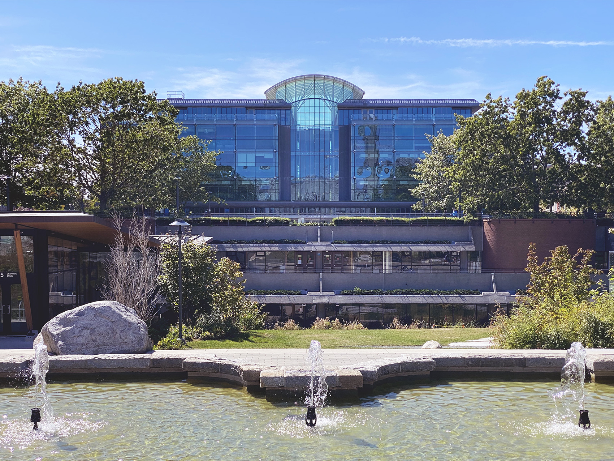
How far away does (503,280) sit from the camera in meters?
37.3

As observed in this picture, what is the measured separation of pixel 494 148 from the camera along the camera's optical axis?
135 ft

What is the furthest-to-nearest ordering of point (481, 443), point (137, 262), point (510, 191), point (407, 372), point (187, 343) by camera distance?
1. point (510, 191)
2. point (137, 262)
3. point (187, 343)
4. point (407, 372)
5. point (481, 443)

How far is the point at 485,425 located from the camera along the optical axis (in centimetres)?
986

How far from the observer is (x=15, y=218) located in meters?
17.8

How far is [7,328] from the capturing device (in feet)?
65.0

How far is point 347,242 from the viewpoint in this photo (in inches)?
1705

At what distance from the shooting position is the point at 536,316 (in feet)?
57.1

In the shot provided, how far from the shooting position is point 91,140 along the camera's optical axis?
1422 inches

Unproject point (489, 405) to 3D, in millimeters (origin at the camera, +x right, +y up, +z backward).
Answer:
(3661, -3505, -10930)

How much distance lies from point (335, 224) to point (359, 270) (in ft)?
21.3

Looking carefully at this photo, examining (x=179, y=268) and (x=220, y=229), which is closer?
(x=179, y=268)

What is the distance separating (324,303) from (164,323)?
1423cm

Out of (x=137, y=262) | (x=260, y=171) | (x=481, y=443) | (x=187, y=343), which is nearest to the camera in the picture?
(x=481, y=443)

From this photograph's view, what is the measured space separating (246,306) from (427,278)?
55.3 feet

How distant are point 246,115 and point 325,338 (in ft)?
192

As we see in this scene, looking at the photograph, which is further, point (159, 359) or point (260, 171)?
point (260, 171)

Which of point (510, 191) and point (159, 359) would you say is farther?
point (510, 191)

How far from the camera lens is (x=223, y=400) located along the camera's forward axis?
11.4m

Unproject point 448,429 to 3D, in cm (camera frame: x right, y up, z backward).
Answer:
(251, -352, -967)

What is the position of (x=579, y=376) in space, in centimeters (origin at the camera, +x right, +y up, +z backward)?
(620, -333, -1242)

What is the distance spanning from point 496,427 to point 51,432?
312 inches

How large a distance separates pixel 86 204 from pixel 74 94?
25.3 metres
